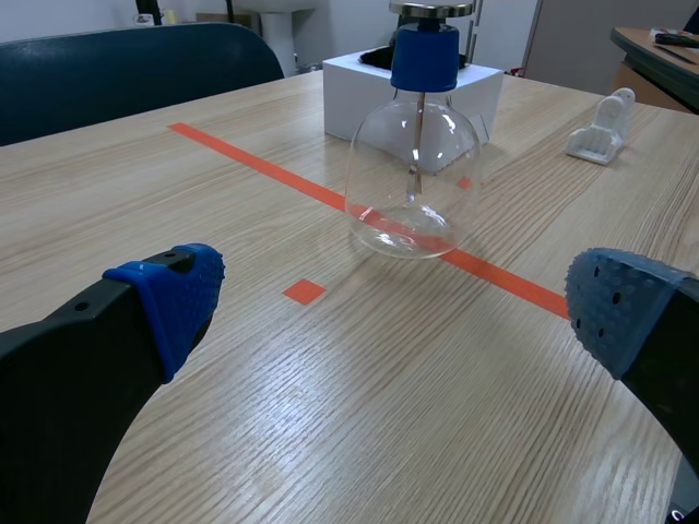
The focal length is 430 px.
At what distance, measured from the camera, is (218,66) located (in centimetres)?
63.5

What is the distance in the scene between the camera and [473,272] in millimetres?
299

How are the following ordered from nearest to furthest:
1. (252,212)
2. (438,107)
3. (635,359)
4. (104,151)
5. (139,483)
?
(635,359) < (139,483) < (438,107) < (252,212) < (104,151)

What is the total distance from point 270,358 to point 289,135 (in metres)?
0.323

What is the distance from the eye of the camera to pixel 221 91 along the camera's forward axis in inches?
25.17

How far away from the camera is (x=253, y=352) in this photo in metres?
0.239

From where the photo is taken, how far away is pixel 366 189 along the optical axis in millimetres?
268

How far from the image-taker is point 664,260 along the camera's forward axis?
0.320 metres

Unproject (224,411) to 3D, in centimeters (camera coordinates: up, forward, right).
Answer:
(-6.9, 20.9, -6.3)

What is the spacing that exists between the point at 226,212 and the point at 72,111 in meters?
0.329

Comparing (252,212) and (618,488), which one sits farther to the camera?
(252,212)

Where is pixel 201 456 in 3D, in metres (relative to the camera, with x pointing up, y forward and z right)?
(-0.084, 0.191, -0.068)

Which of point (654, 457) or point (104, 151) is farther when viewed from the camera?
point (104, 151)

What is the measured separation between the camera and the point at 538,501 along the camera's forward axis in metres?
0.179

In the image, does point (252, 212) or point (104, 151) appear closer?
point (252, 212)

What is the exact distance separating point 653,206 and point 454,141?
0.811 feet

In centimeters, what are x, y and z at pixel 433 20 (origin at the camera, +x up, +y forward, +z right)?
(13.8, 23.5, 4.4)

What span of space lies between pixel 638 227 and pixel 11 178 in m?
0.551

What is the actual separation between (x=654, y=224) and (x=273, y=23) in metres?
2.426

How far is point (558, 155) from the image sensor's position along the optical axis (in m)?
0.464

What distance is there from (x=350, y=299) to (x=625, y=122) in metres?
0.369

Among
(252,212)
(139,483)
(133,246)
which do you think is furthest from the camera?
(252,212)

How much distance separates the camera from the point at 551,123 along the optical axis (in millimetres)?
542
